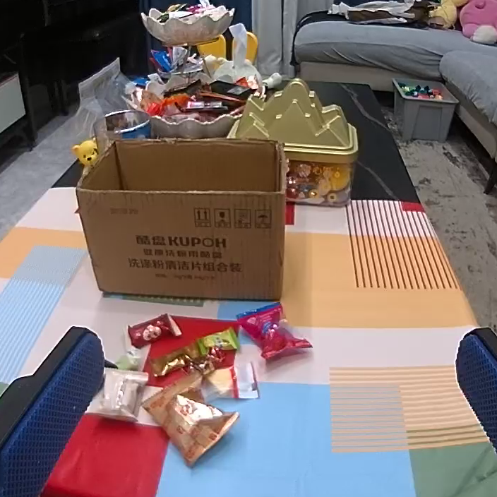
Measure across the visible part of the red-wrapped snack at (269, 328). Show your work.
Physical size ≈ 5.9 cm
Endpoints: (255, 310), (289, 354)
Apparent size = √((289 - 255)² + (354 - 310)²) = 56 px
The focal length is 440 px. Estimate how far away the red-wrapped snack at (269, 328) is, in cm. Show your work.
Distance from the camera = focal length × physical size / apparent size = 440 × 5.9 / 56 = 46.4 cm
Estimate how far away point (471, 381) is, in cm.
9.8
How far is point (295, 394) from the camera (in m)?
0.41
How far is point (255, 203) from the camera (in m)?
0.44
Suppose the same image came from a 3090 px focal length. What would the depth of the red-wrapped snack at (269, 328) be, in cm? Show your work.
Distance from the camera = focal length × physical size / apparent size = 3090 × 5.9 / 56 = 325.6 cm
